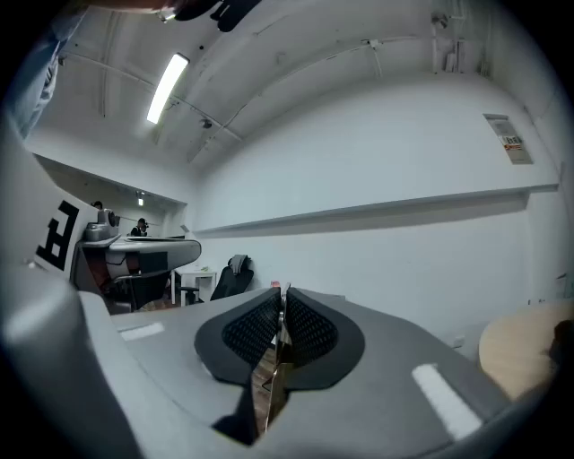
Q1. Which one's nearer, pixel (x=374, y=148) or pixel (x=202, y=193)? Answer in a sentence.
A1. Pixel (x=374, y=148) is nearer the lens.

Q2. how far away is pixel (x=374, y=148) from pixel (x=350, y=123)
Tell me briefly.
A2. Estimated: 0.42 m.

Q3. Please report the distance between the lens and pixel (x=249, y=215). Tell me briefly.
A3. Looks like 1.63 m.

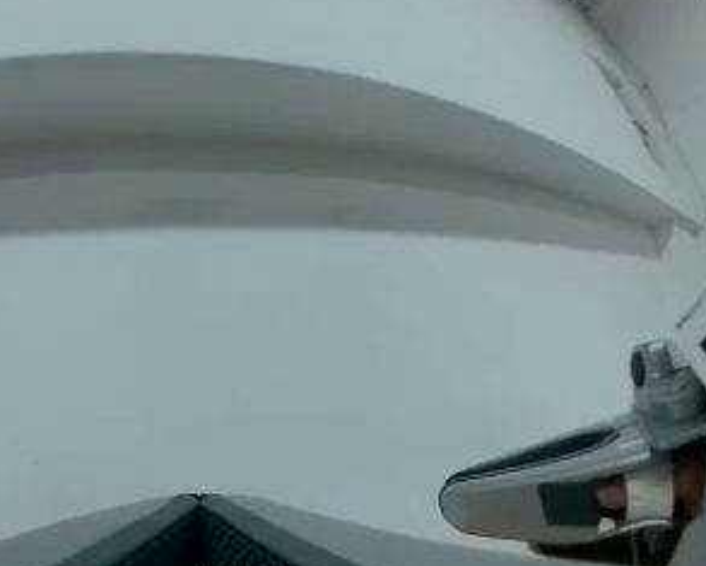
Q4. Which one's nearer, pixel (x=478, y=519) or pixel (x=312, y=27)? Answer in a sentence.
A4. Pixel (x=478, y=519) is nearer the lens.

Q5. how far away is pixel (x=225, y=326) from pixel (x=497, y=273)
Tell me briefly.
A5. Estimated: 0.59 m.

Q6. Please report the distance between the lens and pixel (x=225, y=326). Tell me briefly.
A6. Looks like 0.46 m.

